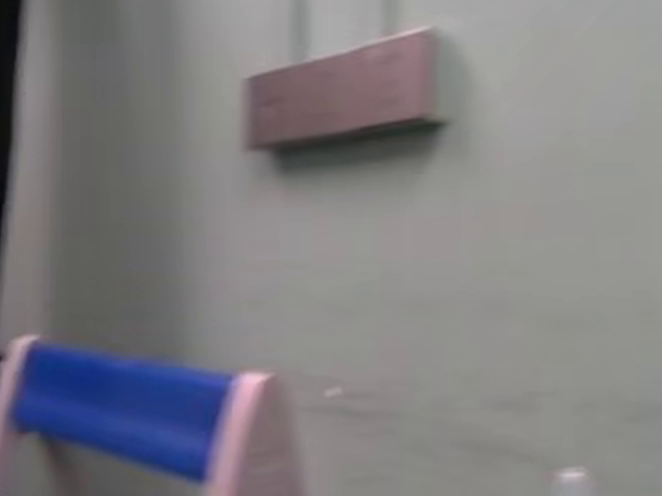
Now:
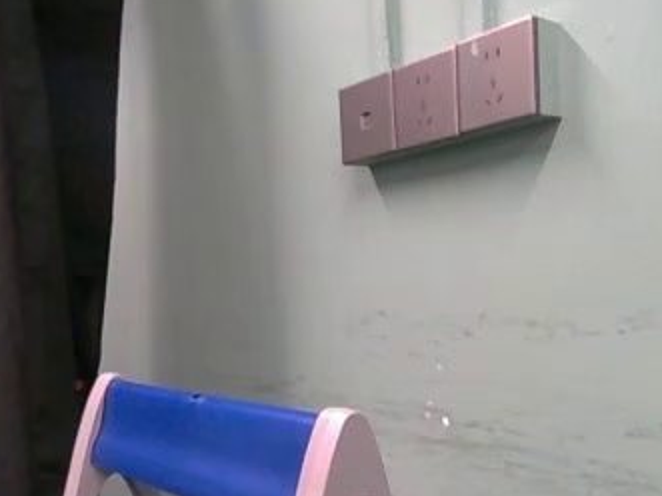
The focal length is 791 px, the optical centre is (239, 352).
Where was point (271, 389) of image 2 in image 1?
[167, 358]
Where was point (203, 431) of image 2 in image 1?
[125, 390]
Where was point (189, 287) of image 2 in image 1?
[88, 257]
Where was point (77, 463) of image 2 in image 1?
out of view
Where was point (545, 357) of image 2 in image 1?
[423, 335]
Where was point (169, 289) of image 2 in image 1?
[67, 258]
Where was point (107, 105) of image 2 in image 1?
[10, 70]
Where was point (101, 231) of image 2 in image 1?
[0, 196]
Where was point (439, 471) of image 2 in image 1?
[325, 437]
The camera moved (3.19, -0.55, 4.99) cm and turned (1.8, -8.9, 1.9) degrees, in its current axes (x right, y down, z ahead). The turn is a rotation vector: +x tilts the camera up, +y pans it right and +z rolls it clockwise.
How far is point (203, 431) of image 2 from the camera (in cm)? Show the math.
Match in image 1: (125, 390)
Lens distortion: small
Without the rotation = (125, 390) rotated by (-1.8, 8.9, -1.9) degrees = (250, 416)
Parallax in x = 250 - 203 = 47 px
Pixels from centre = 250 - 239 = 11 px
Depth = (focal length * move right - pixels from centre * move ahead) / parallax = (791 * 3.19 - 11 * 4.99) / 47 = (2523.29 - 54.89) / 47 = 2468.4 / 47 = 52.5 cm
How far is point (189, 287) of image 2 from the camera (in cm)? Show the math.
Match in image 1: (88, 257)
Lens distortion: small
Without the rotation = (88, 257) rotated by (-1.8, 8.9, -1.9) degrees = (210, 287)
Parallax in x = 210 - 189 = 21 px
Pixels from centre = 210 - 239 = -29 px
Depth = (focal length * move right - pixels from centre * move ahead) / parallax = (791 * 3.19 - (-29) * 4.99) / 21 = (2523.29 - (-144.71)) / 21 = 2668 / 21 = 127.0 cm
